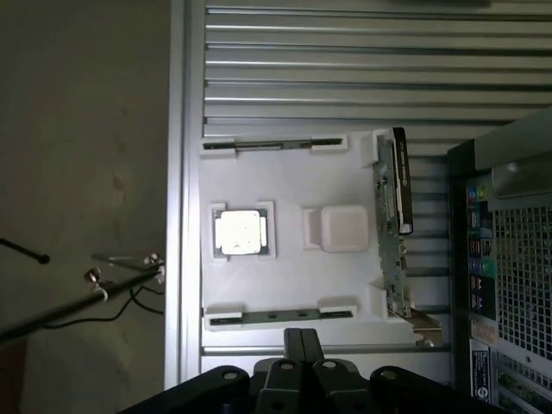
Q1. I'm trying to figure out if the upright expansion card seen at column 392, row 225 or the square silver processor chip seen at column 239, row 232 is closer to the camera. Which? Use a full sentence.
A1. Between the upright expansion card seen at column 392, row 225 and the square silver processor chip seen at column 239, row 232, the one that comes first in depth is the upright expansion card.

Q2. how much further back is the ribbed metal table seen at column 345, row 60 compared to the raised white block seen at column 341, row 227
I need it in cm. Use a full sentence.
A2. The difference in camera distance, the ribbed metal table seen at column 345, row 60 minus the raised white block seen at column 341, row 227, is 16.2 centimetres.

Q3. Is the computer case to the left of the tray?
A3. No, the computer case is to the right of the tray.

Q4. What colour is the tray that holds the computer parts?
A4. The tray is white.

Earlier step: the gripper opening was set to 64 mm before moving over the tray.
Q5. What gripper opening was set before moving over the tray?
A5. The gripper opening was set to 64 mm.

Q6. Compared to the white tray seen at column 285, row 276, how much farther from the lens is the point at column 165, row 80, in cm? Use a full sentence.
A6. Relative to the white tray seen at column 285, row 276, the point at column 165, row 80 is further back by 89.8 centimetres.

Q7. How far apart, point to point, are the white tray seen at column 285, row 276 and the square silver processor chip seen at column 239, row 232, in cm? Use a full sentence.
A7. The estimated distance from the square silver processor chip seen at column 239, row 232 to the white tray seen at column 285, row 276 is 6.4 centimetres.

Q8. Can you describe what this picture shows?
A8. A gripper is above a ribbed metal table with a white tray holding a square chip, two thin memory sticks and an upright circuit card, beside an open-backed view of a computer case with ports and a mesh panel.

